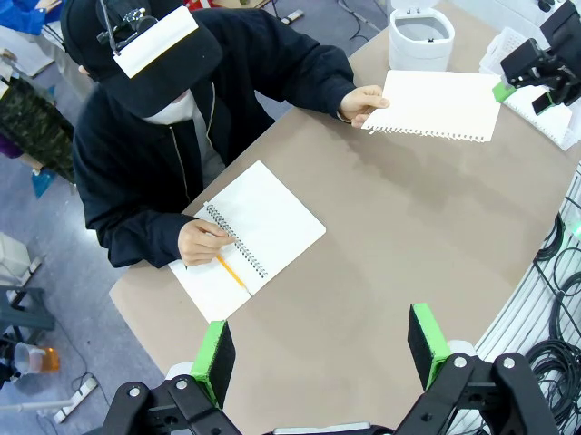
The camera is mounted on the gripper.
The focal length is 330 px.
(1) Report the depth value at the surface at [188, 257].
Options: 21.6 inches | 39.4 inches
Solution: 21.6 inches
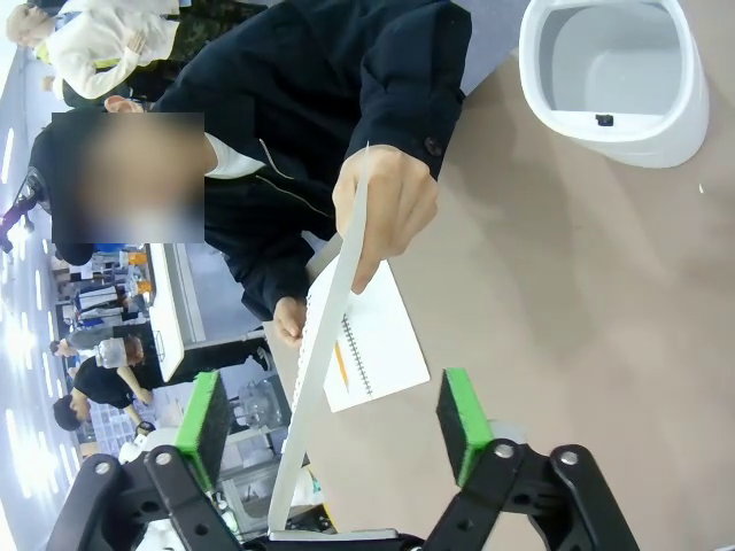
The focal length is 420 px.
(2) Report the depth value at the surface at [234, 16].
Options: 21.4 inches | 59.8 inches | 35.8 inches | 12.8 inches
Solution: 59.8 inches
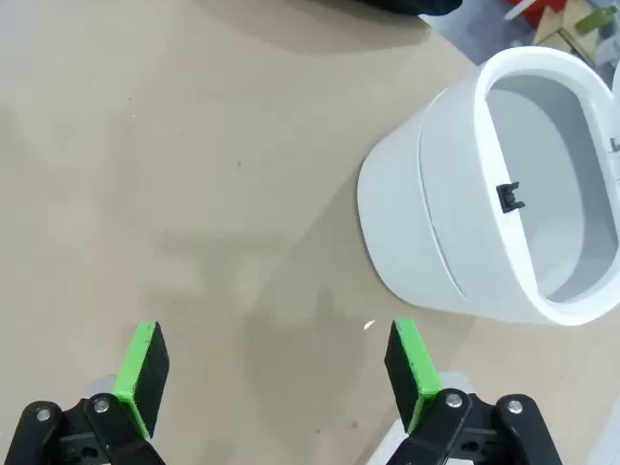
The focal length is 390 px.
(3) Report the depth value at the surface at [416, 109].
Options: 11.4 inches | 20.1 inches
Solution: 11.4 inches
